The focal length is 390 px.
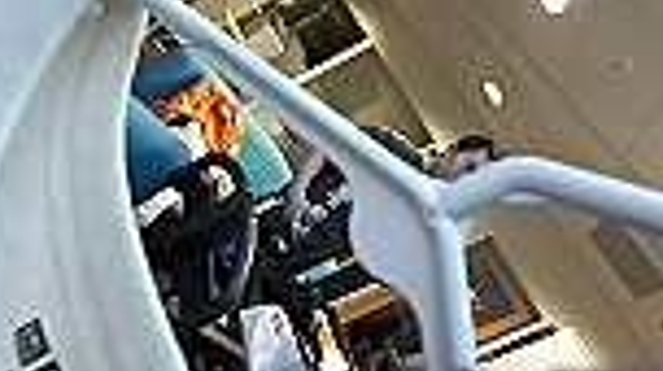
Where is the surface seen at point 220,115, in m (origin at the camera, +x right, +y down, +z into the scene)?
(-0.524, -0.327, 1.856)

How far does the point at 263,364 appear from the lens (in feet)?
2.790

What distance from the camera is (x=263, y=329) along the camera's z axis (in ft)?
3.010

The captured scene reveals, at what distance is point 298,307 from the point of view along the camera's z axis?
1341 millimetres

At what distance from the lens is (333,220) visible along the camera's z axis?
1.254m

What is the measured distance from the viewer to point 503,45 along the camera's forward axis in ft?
10.688

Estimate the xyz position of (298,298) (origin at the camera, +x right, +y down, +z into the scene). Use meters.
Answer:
(-0.114, 0.396, 1.347)

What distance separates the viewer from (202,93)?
5.949ft

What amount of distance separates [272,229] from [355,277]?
0.342 meters

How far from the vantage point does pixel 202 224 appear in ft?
2.946

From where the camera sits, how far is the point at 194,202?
1.090 metres

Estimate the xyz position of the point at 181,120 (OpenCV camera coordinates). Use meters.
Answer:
(-0.644, -0.279, 1.685)

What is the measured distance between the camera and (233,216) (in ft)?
2.880
